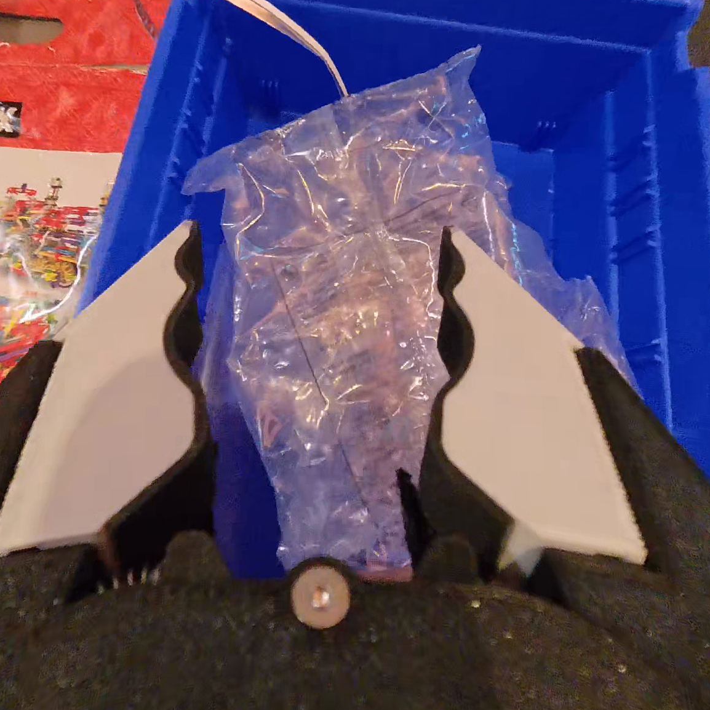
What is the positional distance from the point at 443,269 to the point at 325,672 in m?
0.095

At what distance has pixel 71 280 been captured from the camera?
0.239m

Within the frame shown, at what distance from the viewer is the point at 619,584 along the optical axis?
0.064m

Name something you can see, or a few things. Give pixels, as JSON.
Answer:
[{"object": "crumpled clear plastic bag", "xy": [341, 264]}]

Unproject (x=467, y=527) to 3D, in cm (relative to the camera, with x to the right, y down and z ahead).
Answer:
(1.5, 2.3, 7.7)

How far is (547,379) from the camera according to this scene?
8.7 centimetres

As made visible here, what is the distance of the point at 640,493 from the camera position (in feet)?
0.237

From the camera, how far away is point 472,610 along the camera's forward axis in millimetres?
56

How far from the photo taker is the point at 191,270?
112 mm

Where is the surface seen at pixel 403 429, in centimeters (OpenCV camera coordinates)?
(1.5, 2.2, 17.6)

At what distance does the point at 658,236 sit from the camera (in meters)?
0.200

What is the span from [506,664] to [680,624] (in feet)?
0.072

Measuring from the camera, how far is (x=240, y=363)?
17.7 centimetres
